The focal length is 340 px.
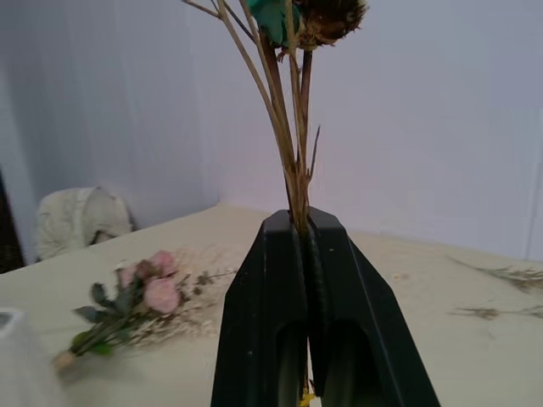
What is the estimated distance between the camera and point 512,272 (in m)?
0.49

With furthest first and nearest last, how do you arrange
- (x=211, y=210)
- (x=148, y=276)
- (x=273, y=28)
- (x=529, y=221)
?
1. (x=211, y=210)
2. (x=529, y=221)
3. (x=148, y=276)
4. (x=273, y=28)

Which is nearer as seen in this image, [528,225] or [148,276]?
[148,276]

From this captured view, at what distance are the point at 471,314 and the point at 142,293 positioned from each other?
0.40 m

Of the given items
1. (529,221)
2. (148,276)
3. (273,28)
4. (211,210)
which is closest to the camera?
(273,28)

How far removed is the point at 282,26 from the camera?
0.09 m

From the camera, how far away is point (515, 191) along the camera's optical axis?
518mm

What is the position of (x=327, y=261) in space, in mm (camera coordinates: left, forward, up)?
(-13, 69, -12)

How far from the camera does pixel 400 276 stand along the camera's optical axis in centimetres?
50.2

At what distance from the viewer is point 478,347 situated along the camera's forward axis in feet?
1.15

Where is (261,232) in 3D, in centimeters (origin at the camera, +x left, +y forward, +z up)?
(0.1, 7.8, -0.7)

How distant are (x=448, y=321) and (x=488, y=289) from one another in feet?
0.35

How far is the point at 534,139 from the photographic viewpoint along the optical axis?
1.595ft

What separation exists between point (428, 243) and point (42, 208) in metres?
1.17

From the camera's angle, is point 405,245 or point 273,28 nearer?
point 273,28

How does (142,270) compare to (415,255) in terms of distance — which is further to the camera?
(415,255)

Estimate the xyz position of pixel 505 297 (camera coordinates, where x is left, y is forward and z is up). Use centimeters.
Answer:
(-31.7, 43.3, -12.7)

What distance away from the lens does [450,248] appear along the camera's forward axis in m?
0.59

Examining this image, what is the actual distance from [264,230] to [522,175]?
0.59 m

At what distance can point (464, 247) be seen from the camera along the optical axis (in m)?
0.58

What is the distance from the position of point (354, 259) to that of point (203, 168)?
0.86m

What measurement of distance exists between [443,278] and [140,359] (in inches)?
16.65

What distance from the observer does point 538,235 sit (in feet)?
1.69
